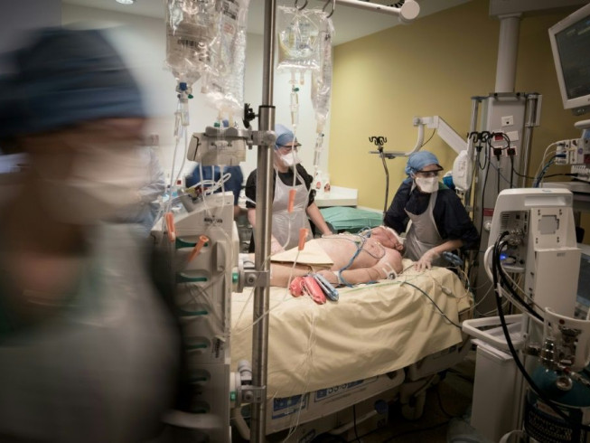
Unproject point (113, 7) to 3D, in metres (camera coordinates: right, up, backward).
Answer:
(-1.73, 2.04, -3.92)

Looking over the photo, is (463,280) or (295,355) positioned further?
(463,280)

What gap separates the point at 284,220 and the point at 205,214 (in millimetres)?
1604

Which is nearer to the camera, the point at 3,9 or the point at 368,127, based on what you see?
the point at 3,9

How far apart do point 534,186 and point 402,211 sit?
85 centimetres

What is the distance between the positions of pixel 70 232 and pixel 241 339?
1.08m

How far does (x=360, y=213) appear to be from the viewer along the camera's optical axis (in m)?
4.30

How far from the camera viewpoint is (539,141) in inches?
128

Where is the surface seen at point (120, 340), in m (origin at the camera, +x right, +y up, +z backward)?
(-0.32, -0.22, -0.76)

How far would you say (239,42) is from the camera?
3.89 ft

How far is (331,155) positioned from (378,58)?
1357 millimetres

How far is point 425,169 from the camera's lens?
268 centimetres

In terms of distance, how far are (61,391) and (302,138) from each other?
4597mm

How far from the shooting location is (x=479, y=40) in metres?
3.54

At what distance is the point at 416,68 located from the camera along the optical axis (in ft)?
13.5

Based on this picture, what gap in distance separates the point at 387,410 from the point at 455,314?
664 mm

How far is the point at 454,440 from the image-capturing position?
2198mm

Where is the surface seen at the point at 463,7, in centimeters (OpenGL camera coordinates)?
(150, 190, -364)

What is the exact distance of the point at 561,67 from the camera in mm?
2342

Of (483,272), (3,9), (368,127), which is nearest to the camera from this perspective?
(3,9)

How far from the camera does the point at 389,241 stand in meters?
2.73

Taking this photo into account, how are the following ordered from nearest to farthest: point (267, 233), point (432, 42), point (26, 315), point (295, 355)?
point (26, 315) < point (267, 233) < point (295, 355) < point (432, 42)

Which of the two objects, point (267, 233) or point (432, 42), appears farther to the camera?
point (432, 42)
